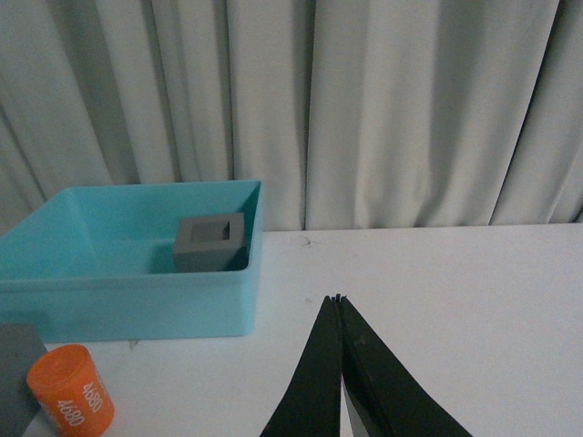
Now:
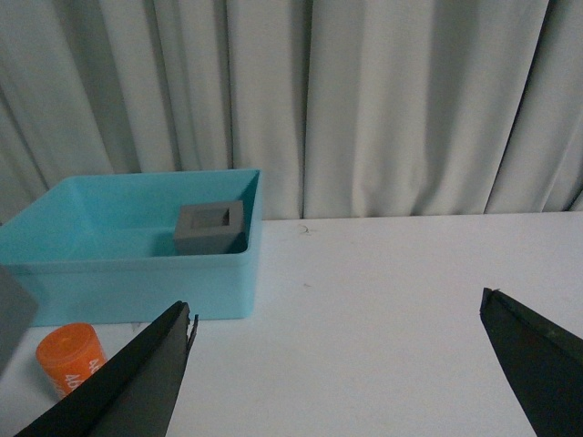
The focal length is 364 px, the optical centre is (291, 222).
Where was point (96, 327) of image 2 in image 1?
[90, 347]
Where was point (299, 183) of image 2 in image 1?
[301, 194]
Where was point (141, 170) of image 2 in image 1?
[140, 180]
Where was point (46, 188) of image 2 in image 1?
[44, 199]
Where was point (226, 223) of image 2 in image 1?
[226, 237]
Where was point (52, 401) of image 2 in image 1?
[46, 426]
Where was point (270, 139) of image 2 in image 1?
[271, 150]
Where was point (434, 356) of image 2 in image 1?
[442, 376]
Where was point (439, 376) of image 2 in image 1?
[447, 398]
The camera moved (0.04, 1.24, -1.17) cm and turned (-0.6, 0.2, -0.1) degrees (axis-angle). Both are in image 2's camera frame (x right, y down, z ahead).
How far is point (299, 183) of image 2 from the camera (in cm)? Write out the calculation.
Same point in image 1: (301, 194)
Lens distortion: small
Corrected for the turn = (301, 194) rotated by (0.6, -0.2, 0.1) degrees = (300, 190)
Parallax in y = 190 - 183 = 7 px, too small to triangulate
Depth by eye ≈ 60.6 cm
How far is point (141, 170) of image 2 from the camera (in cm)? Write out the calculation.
Same point in image 1: (140, 180)
Lens distortion: small
Corrected for the turn = (140, 180) rotated by (0.6, -0.2, 0.1) degrees = (138, 176)
Parallax in y = 176 - 170 = 6 px, too small to triangulate
Depth by eye ≈ 58.0 cm
